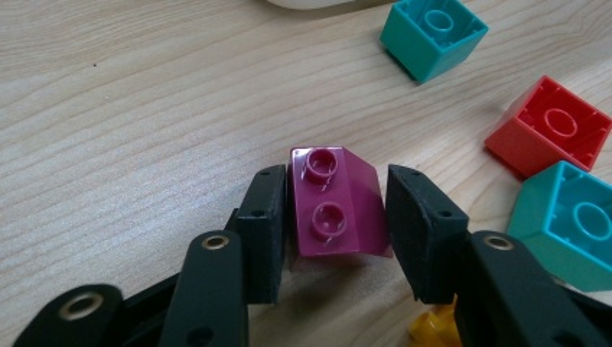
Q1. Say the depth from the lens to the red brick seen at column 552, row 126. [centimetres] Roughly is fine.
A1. 13

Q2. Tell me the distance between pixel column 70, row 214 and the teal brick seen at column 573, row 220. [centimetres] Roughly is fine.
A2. 17

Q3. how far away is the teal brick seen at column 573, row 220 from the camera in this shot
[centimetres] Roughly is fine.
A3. 10

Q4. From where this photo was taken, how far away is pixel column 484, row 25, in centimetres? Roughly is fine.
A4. 14

